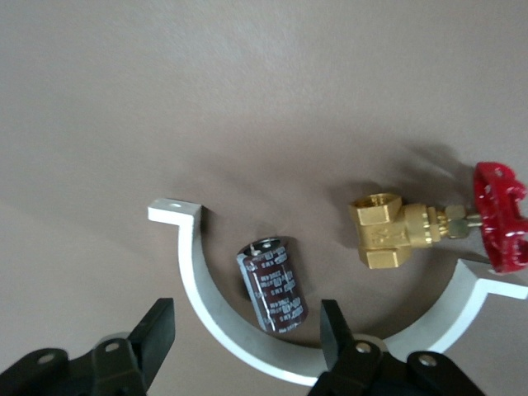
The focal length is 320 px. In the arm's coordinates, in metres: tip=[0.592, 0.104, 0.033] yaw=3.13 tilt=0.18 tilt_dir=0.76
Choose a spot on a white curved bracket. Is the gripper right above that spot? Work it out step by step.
White curved bracket: pixel (206, 313)
Where the gripper would land: (251, 308)
Gap right in the picture ~ -0.027 m
Gap up in the picture ~ -0.006 m
Picture right, in the arm's axes = (cos(yaw), sin(yaw)) = (cos(3.13), sin(3.13)) = (-1.000, 0.012)
Picture up, in the arm's axes = (-sin(yaw), cos(yaw)) = (-0.012, -1.000)
Move = gap right * picture right + gap up * picture up = -0.027 * (-1.000, 0.012) + (-0.006) * (-0.012, -1.000) = (0.027, 0.006) m
New position = tip + move = (0.592, 0.104) + (0.027, 0.006) = (0.619, 0.110) m
Length of the move = sqrt(0.027**2 + 0.006**2) = 0.028 m
Lined up (within 0.02 m)? 0.028 >= 0.02, so no
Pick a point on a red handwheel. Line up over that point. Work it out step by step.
Red handwheel: pixel (492, 216)
Where the gripper would land: (251, 308)
Gap right in the picture ~ 0.110 m
Gap up in the picture ~ 0.057 m
Picture right, in the arm's axes = (cos(yaw), sin(yaw)) = (cos(3.13), sin(3.13)) = (-1.000, 0.012)
Picture up, in the arm's axes = (-sin(yaw), cos(yaw)) = (-0.012, -1.000)
Move = gap right * picture right + gap up * picture up = 0.110 * (-1.000, 0.012) + 0.057 * (-0.012, -1.000) = (-0.111, -0.056) m
New position = tip + move = (0.592, 0.104) + (-0.111, -0.056) = (0.481, 0.048) m
Length of the move = sqrt((-0.111)**2 + (-0.056)**2) = 0.124 m
Lined up before the move (within 0.02 m)? 0.124 >= 0.02, so no
